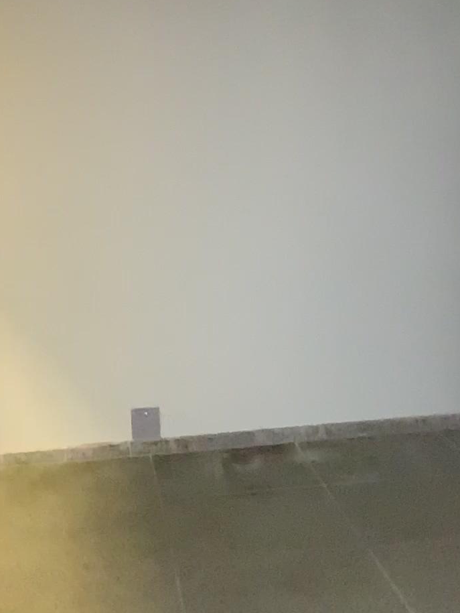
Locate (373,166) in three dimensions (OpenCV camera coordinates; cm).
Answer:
(65, -63, 488)

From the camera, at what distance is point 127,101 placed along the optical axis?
15.4 ft

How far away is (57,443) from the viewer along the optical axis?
16.0ft

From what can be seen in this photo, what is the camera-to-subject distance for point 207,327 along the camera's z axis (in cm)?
490

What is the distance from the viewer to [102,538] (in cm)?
392

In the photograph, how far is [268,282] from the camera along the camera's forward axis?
4.89 meters

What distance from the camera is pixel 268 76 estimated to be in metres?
4.75

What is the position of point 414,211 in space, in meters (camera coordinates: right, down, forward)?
(0.84, -0.43, 4.94)

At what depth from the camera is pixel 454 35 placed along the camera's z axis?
15.9 ft

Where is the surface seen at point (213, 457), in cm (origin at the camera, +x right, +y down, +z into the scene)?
(-8, 69, 479)

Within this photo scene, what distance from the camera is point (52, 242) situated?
187 inches

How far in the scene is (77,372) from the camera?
485 centimetres
